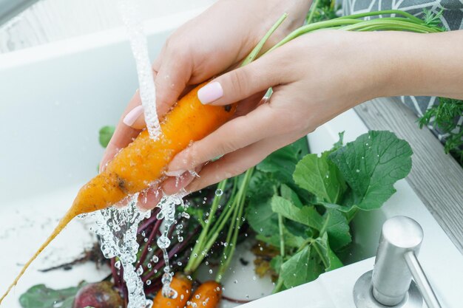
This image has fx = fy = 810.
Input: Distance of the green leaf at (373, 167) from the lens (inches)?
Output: 24.8 inches.
